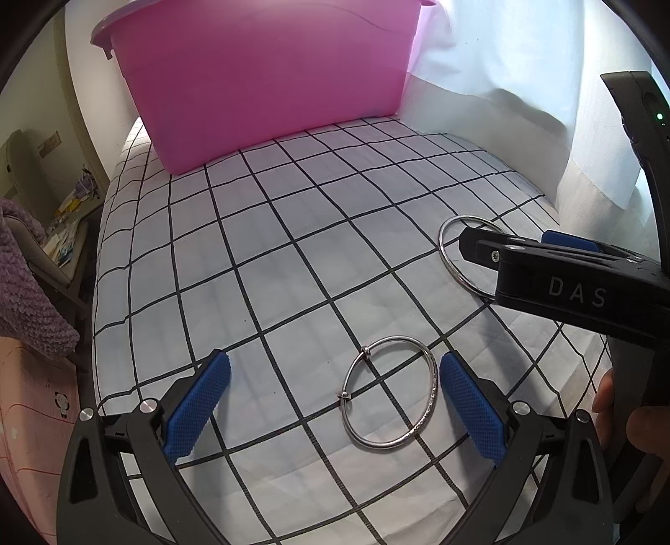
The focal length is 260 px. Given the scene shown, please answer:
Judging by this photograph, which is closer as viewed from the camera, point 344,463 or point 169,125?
point 344,463

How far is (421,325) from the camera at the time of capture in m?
0.124

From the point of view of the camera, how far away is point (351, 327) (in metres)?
0.124

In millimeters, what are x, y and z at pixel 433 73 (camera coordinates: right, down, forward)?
(108, -229, 199)

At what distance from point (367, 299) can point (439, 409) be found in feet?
0.217

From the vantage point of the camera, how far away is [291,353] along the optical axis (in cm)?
11.6

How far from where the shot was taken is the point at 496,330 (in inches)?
4.76

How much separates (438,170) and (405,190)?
5.5cm

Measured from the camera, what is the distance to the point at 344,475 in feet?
0.277

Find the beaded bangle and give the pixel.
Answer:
(392, 392)

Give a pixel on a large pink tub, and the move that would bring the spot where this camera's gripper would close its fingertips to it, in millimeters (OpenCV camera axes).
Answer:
[268,80], offset (-61, -218, 46)

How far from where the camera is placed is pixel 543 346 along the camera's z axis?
113mm

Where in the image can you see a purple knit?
[25, 294]

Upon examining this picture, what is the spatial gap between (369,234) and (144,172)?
0.902 feet

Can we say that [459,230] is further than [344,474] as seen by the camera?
Yes

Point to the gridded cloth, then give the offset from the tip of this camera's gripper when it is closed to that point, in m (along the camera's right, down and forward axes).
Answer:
[293,252], offset (-0.024, -0.052, 0.020)

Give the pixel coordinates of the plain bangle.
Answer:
(450, 256)

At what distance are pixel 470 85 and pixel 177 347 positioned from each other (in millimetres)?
355

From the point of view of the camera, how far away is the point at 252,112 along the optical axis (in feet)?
0.650

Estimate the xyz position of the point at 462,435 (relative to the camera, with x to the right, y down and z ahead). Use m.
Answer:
(0.059, 0.071, 0.091)

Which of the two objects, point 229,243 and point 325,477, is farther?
point 229,243

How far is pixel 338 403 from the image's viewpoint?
103 mm
